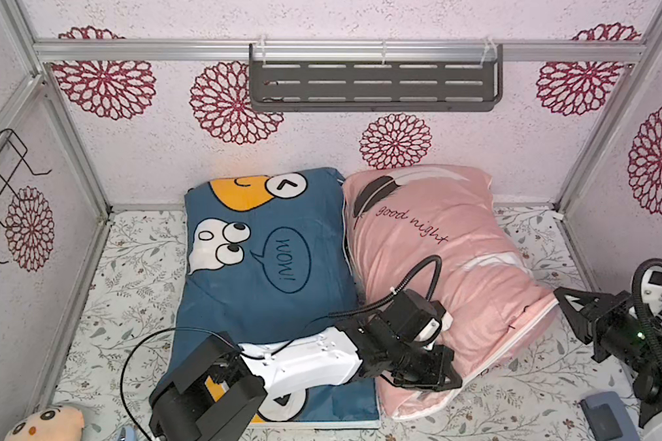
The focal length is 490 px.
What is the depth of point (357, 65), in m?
0.97
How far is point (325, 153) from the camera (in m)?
1.17
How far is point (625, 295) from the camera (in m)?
0.64
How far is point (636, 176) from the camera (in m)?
1.02
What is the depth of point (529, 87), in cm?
103.7
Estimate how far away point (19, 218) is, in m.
0.94
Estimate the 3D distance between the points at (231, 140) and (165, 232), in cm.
27.8
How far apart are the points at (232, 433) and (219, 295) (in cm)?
49.6
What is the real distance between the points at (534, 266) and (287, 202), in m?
0.59
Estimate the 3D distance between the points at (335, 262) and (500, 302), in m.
0.35
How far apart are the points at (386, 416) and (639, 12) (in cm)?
88.9
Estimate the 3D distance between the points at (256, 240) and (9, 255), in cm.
47.5
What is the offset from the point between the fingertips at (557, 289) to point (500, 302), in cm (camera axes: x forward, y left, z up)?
5.8, 6.5, -2.5
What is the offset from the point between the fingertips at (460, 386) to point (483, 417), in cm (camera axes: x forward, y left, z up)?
7.3, -6.4, -7.8
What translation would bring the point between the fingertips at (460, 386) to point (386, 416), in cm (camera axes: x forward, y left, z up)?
6.1, 11.6, -7.1
